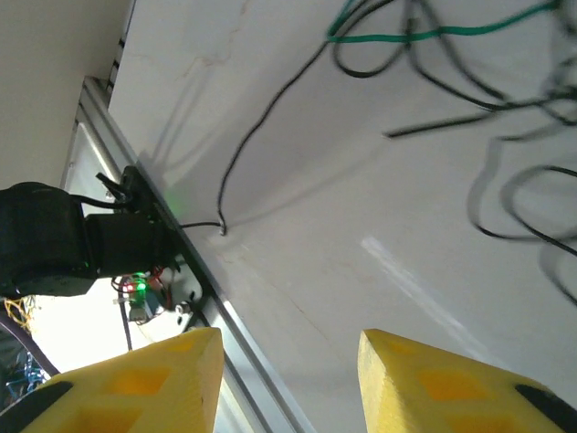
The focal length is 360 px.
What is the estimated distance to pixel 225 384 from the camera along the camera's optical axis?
0.302 metres

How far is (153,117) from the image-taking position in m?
0.381

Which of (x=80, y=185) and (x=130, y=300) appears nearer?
(x=130, y=300)

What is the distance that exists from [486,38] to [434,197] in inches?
2.98

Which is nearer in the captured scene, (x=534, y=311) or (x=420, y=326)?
(x=534, y=311)

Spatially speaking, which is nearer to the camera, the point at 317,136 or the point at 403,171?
the point at 403,171

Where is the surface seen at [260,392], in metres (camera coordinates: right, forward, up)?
(-0.021, 0.271, -0.133)

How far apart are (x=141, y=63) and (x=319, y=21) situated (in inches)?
10.06

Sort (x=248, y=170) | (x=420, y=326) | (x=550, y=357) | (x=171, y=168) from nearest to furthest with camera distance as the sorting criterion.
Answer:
(x=550, y=357), (x=420, y=326), (x=248, y=170), (x=171, y=168)

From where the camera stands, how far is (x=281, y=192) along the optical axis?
0.830 feet

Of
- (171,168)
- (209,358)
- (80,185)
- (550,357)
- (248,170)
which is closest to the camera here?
(209,358)

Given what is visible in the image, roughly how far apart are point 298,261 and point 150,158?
9.18 inches

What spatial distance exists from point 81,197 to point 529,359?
1.141 feet

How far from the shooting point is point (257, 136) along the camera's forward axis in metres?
0.269

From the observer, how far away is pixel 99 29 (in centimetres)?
49.4

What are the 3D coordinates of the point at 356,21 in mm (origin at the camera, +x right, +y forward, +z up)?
(40, 209, 114)

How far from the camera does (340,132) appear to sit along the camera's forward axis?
21.9 cm

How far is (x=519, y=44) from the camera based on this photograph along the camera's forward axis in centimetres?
15.4

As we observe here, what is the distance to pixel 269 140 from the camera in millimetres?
261

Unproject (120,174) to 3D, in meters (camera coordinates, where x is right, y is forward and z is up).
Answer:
(-0.211, 0.448, 0.053)

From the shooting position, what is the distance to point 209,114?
0.312 m

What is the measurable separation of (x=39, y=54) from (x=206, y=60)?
31.6 centimetres

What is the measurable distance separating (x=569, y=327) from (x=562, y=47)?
113 mm
